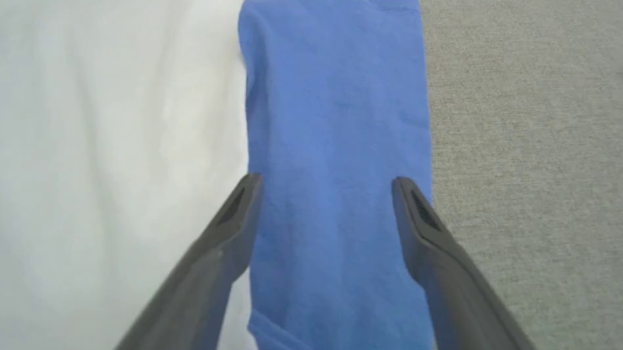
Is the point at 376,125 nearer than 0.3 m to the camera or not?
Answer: Yes
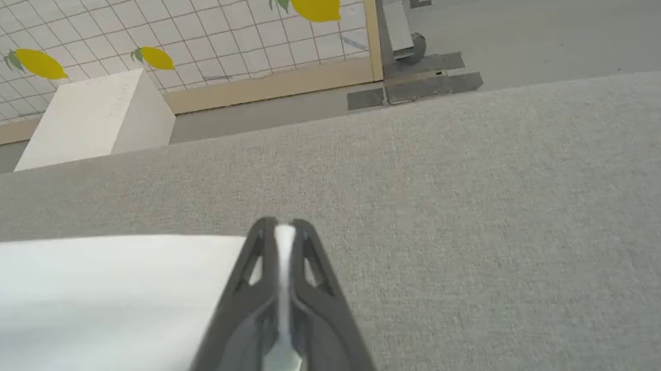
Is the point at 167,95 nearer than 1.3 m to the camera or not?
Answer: Yes
